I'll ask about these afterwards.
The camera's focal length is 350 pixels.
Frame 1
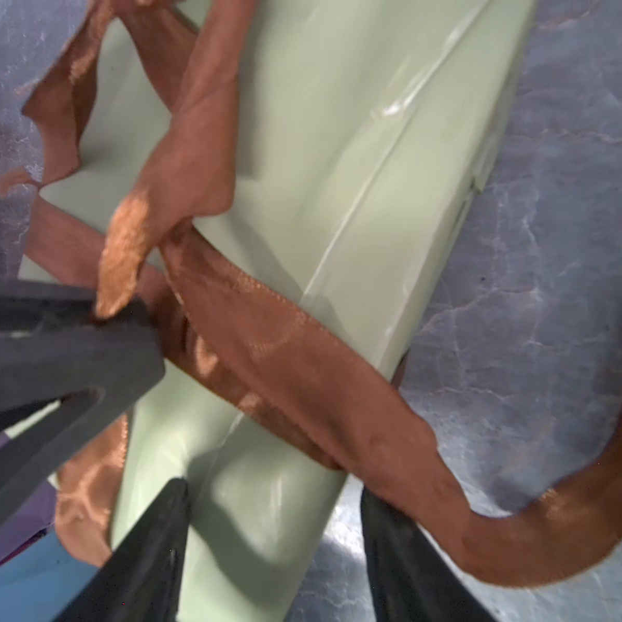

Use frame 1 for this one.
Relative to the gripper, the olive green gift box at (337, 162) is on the right.
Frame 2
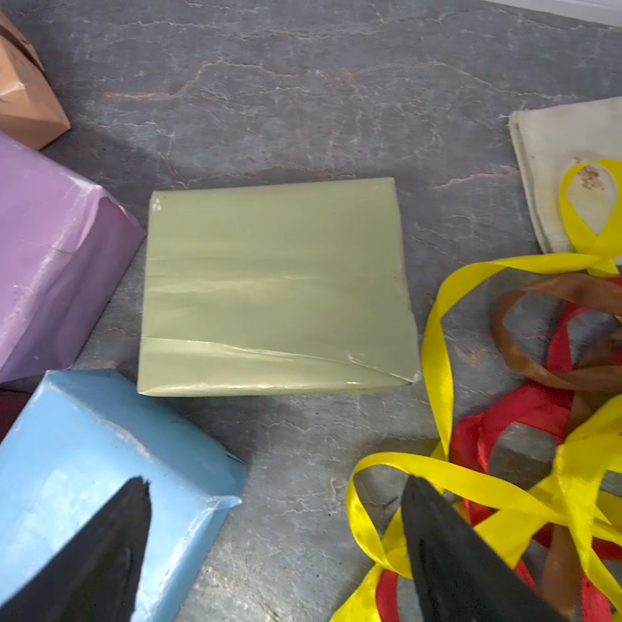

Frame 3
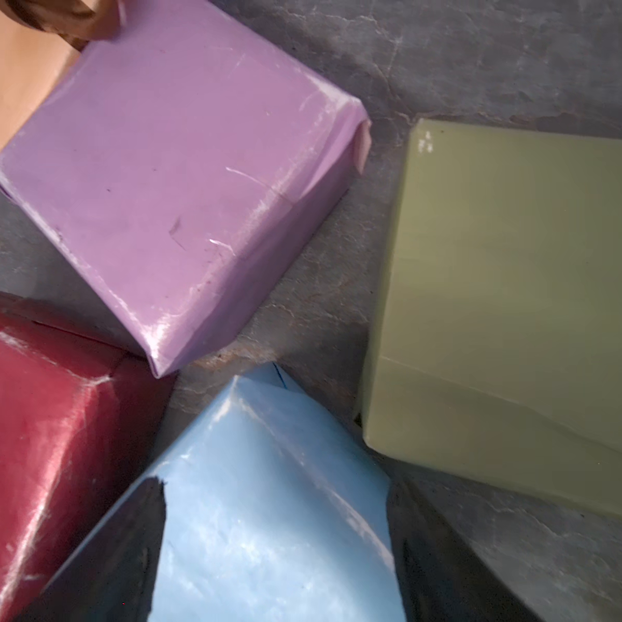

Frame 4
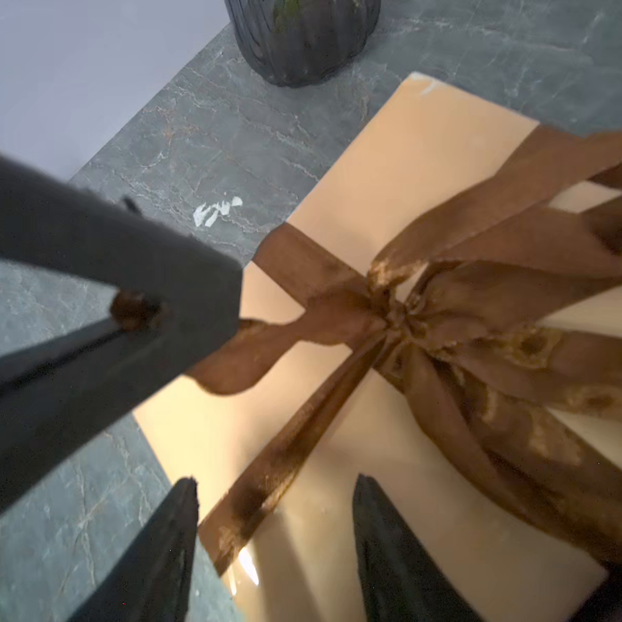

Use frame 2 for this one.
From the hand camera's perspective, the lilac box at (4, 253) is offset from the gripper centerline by 0.5 inches up.
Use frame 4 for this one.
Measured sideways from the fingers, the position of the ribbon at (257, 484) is 0.2 inches to the left.
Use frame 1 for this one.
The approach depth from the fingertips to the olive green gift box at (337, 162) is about 0.7 inches.
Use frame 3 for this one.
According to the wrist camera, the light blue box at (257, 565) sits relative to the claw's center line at 1.8 inches down.
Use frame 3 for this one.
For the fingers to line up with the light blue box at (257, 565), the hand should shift 0.2 inches to the left.
